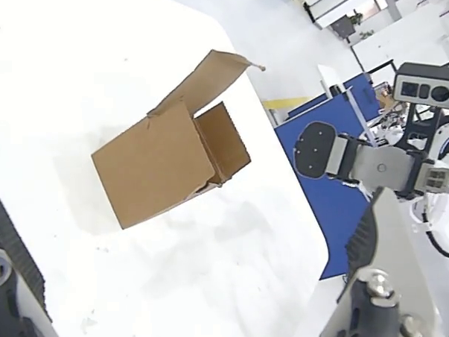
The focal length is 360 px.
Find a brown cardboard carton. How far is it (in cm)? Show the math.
Location: (176, 152)
Edges: (156, 107), (222, 183)
Size in pixels = √((222 − 156)² + (183 − 107)²) = 101 px
Real size ≈ 9.1 cm
Distance = focal length × real size ÷ size in pixels = 360 × 9.1 ÷ 101 = 32.4 cm
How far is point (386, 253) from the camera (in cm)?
9.6
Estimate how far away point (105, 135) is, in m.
0.377
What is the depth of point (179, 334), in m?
0.346
